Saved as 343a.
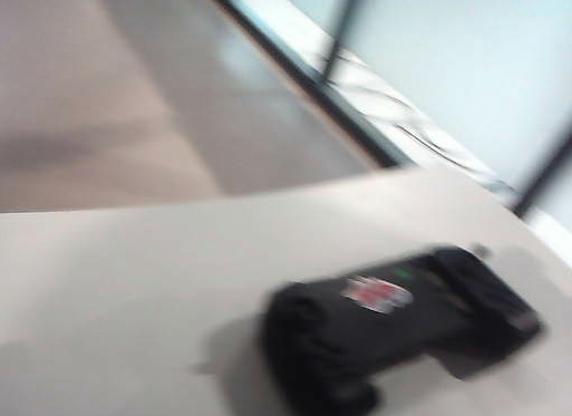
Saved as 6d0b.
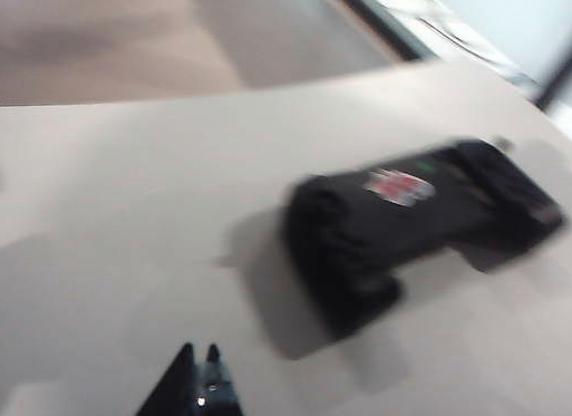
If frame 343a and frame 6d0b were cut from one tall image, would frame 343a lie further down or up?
up
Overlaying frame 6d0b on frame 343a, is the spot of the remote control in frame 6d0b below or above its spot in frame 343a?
above
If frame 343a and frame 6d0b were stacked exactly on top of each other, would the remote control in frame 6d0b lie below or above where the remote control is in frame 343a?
above
